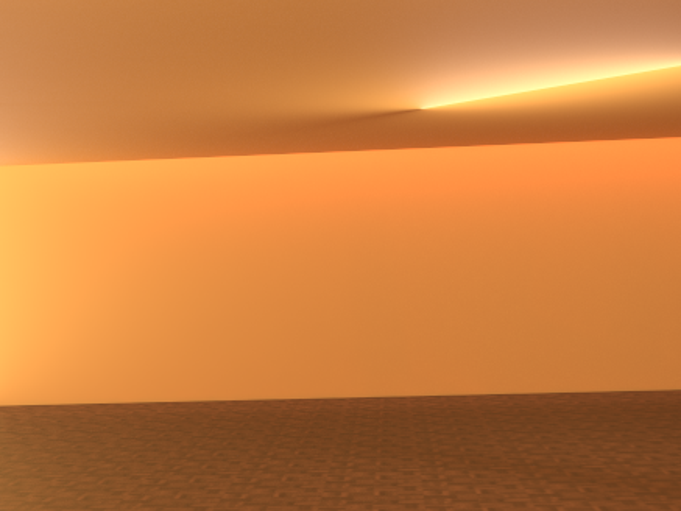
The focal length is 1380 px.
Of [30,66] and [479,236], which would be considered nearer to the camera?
[30,66]

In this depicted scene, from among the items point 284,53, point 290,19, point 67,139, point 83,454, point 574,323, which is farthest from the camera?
point 574,323

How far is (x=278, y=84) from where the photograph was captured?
572 cm

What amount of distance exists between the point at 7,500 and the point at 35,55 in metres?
2.13

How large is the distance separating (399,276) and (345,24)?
5.60 meters

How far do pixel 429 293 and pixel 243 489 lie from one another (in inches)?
160

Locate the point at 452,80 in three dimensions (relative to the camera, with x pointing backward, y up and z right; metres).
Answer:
(-5.81, 0.73, 0.47)

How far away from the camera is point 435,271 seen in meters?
9.81

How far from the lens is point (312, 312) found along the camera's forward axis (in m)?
9.85

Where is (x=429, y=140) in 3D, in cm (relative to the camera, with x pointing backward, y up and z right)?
(-883, 73, 56)

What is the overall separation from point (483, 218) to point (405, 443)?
2831 millimetres

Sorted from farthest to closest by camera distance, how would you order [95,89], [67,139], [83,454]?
[67,139], [83,454], [95,89]

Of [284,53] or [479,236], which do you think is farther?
[479,236]

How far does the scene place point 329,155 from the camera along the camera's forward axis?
32.3 ft

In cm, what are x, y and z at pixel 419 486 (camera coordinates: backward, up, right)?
(-595, -99, 34)

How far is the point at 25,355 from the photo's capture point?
9917mm

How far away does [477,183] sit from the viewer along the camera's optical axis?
386 inches

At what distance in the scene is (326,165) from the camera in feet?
32.3

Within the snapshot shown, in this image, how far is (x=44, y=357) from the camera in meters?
9.91

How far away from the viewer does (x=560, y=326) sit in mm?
9783

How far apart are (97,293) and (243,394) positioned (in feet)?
4.22

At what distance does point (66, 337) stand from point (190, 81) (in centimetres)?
480

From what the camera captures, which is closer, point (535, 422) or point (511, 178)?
point (535, 422)
